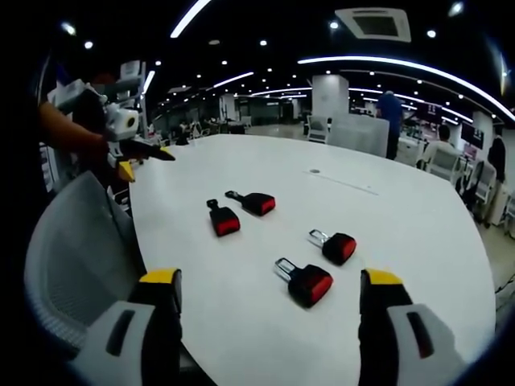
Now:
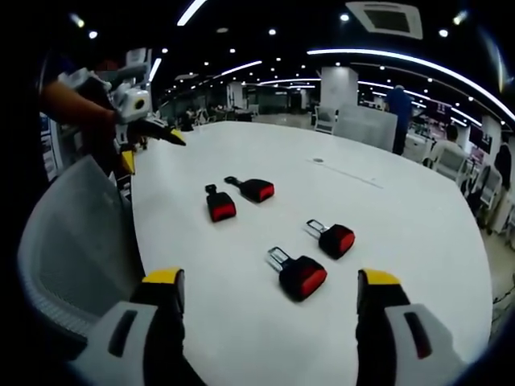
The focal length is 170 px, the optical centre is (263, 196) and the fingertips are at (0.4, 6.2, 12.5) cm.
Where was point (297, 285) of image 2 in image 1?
[306, 292]
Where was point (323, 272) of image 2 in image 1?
[330, 278]
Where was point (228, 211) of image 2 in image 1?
[232, 225]
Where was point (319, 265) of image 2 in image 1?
[325, 272]
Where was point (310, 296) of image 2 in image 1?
[318, 302]
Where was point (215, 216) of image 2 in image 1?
[219, 231]
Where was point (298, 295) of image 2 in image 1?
[308, 301]
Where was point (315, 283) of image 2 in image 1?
[322, 289]
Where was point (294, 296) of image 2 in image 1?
[303, 302]
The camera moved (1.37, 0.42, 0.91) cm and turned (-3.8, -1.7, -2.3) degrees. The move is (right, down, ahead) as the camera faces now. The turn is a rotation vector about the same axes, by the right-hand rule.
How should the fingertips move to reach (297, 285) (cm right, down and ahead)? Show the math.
Match in image 1: (306, 292)
Lens distortion: too large to triangulate
Depth by eye ≈ 17.2 cm
Right of the camera ≈ 3.9 cm
Down from the camera ≈ 10.2 cm
From the fingertips = (right, down, depth) − fingertips = (3.9, 10.2, 17.2) − (0.4, 6.2, 12.5) = (3.5, 4.0, 4.7) cm
If I closed now, would that point be between the fingertips? no
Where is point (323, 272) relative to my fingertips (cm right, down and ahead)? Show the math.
Match in image 1: (330, 278)
Lens distortion: too large to triangulate
Depth by eye ≈ 18.5 cm
Right of the camera ≈ 7.5 cm
Down from the camera ≈ 9.4 cm
From the fingertips = (right, down, depth) − fingertips = (7.5, 9.4, 18.5) − (0.4, 6.2, 12.5) = (7.1, 3.2, 6.0) cm
If I closed now, would that point be between the fingertips? no
